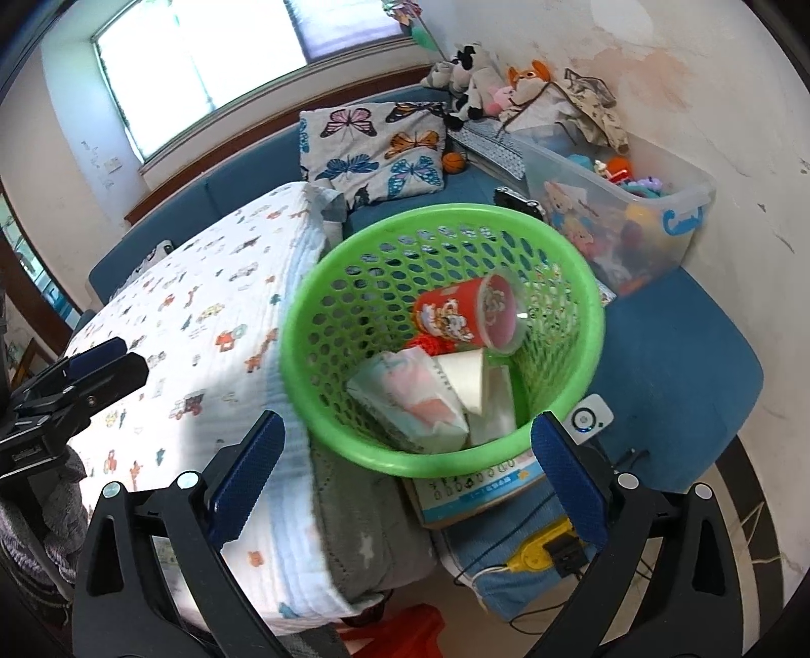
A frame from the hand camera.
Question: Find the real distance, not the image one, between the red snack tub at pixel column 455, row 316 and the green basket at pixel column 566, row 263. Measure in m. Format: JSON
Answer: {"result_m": 0.122}

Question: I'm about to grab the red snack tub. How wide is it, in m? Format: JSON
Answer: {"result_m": 0.070}

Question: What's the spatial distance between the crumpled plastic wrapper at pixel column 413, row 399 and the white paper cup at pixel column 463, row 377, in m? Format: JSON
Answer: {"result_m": 0.054}

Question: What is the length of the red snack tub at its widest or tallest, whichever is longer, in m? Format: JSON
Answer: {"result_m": 0.117}

